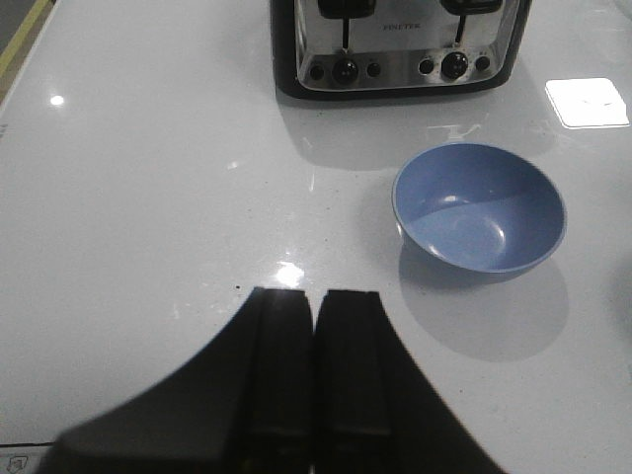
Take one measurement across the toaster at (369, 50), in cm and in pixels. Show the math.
Actual size ≈ 25.5 cm
Edge pixels: (273, 50), (517, 50)
Apparent size = 517 - 273 = 244 px
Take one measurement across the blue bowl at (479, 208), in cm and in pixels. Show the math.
Actual size ≈ 13.3 cm
Edge pixels: (393, 186), (563, 229)
Apparent size = √((563 - 393)² + (229 - 186)²) = 175 px
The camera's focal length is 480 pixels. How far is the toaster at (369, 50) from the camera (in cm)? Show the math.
Distance from the camera = focal length · actual size / apparent size = 480 · 25.5 / 244 = 50.2 cm
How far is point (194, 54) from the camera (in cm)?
61.7
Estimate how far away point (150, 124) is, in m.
0.54
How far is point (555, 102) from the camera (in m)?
0.54
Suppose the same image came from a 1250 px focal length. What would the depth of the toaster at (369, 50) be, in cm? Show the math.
Distance from the camera = focal length · actual size / apparent size = 1250 · 25.5 / 244 = 130.6 cm
